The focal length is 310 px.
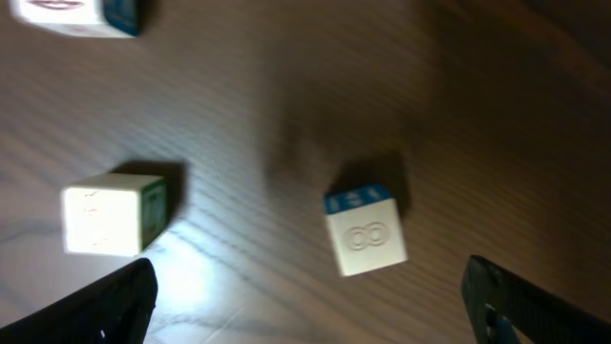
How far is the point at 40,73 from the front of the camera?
5.74 inches

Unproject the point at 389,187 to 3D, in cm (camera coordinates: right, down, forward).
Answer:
(4.6, 0.9, 16.2)

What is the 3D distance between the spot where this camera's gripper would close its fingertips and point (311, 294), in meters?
0.084

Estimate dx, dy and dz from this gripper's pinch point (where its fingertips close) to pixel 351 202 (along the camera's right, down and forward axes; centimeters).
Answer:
(2.3, -2.0, 4.7)

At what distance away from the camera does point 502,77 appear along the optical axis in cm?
15.5

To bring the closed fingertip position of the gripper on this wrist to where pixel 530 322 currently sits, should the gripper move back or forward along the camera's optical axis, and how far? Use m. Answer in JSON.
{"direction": "back", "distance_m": 0.027}

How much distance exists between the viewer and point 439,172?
0.162m

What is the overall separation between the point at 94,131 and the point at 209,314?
0.113 m

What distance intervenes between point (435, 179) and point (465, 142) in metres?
0.024

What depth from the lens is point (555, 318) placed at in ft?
0.201

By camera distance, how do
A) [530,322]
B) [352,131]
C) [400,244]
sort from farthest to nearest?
[352,131] → [400,244] → [530,322]

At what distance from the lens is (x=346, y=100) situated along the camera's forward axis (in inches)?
6.05

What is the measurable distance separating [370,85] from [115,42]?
12.3 centimetres

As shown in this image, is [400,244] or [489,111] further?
[489,111]

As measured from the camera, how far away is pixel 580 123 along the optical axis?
0.161m

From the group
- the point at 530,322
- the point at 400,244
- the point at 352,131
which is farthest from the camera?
the point at 352,131

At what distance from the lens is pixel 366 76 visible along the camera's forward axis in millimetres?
152

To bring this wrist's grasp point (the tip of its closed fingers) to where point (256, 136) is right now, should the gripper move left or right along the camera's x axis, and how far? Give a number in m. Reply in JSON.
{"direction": "left", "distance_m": 0.023}

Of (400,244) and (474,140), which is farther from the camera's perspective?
(474,140)

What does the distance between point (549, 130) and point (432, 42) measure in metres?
0.078

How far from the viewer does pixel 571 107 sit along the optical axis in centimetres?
15.9

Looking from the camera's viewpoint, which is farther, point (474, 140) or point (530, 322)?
point (474, 140)

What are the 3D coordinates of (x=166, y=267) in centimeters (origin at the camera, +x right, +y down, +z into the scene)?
(-7.3, 5.2, 16.5)

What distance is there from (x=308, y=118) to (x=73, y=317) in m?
0.118

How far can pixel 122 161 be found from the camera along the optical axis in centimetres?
15.4

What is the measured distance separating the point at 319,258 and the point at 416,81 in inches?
4.11

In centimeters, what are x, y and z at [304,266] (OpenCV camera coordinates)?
(0.1, 5.2, 16.8)
